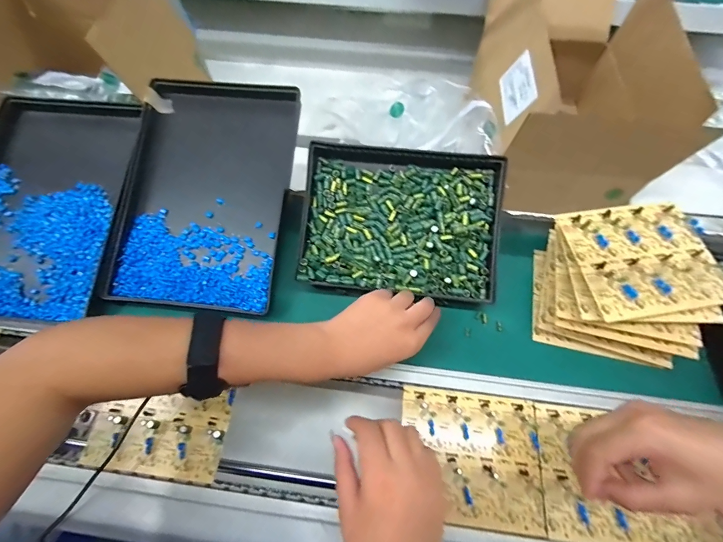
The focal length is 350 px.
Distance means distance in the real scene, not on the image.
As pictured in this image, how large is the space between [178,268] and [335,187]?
20.9cm

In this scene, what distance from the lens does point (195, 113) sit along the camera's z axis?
1.438 feet

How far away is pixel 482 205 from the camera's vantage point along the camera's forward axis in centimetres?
40.5

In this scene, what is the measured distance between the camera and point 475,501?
0.334 meters

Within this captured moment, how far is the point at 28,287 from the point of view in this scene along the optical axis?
16.05 inches

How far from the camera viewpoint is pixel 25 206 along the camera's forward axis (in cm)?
43.4

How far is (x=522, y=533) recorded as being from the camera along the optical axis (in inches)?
12.76

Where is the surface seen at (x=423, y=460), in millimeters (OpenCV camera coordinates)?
(47, 144, 264)

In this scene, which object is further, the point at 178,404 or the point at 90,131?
the point at 90,131

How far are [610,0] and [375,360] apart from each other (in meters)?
0.769

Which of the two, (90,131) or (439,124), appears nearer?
(90,131)

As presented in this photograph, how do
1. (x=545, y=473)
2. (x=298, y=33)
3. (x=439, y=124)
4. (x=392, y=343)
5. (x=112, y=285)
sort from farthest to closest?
1. (x=298, y=33)
2. (x=439, y=124)
3. (x=112, y=285)
4. (x=545, y=473)
5. (x=392, y=343)

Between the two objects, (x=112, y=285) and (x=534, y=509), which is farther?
(x=112, y=285)

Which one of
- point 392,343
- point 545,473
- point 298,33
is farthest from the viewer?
point 298,33

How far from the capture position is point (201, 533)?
12.28 inches

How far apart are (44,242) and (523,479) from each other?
1.967 ft

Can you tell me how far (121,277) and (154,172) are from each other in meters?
0.138

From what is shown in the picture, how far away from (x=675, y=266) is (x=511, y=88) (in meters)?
0.327

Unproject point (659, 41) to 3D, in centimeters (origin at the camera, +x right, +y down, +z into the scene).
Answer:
(43.3, -33.4, 50.5)

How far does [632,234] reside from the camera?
1.173 feet

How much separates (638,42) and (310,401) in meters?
0.746

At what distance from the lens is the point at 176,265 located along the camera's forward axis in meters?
0.413

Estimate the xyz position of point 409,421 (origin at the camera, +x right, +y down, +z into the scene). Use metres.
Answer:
(0.051, 0.158, 0.366)
